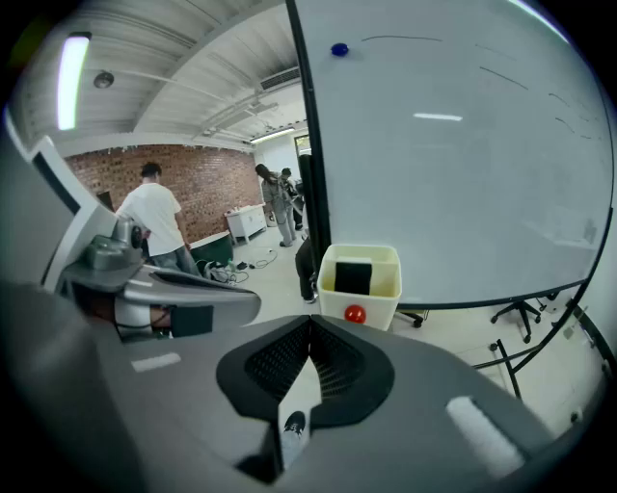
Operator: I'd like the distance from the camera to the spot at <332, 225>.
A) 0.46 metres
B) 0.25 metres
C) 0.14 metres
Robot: B)
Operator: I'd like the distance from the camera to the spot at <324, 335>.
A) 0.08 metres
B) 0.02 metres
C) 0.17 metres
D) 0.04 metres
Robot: A)
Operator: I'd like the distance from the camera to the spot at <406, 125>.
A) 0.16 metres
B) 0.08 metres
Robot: A)
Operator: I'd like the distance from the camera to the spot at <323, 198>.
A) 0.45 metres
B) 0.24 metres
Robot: B)
